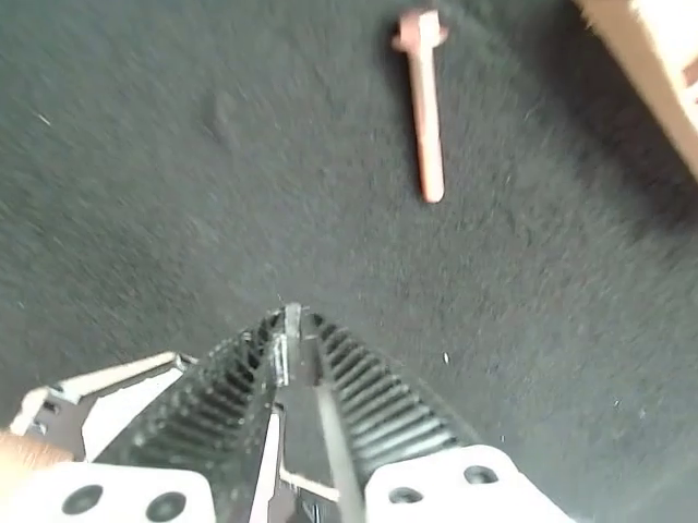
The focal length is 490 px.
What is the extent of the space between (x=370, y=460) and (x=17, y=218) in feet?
0.574

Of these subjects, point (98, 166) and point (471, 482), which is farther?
point (98, 166)

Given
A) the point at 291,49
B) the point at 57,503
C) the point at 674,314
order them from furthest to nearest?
the point at 674,314
the point at 291,49
the point at 57,503

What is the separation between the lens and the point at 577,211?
20.5 cm

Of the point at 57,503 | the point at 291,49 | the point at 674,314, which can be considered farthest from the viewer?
the point at 674,314

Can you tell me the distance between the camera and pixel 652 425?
10.27 inches

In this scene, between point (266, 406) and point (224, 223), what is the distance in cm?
10.7

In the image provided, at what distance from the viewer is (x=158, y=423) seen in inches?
3.54

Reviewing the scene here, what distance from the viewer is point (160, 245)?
19.9 centimetres

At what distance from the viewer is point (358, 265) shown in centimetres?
21.0

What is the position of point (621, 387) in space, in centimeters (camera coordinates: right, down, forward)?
(14.0, 6.7, 24.9)

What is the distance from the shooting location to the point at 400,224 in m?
0.202

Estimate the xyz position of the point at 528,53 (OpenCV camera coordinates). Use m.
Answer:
(0.065, -0.069, 0.172)

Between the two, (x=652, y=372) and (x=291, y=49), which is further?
(x=652, y=372)

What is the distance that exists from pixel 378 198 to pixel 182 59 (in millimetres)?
85

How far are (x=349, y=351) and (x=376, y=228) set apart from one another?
9.3 cm

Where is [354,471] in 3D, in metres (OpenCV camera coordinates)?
(0.003, 0.036, 0.083)

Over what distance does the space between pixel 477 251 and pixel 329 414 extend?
13.4cm

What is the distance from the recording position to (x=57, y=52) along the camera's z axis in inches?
6.51

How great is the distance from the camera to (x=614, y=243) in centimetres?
21.2

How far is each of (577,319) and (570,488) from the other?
119 millimetres

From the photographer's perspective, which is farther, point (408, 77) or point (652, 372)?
point (652, 372)

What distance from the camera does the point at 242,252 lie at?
201mm
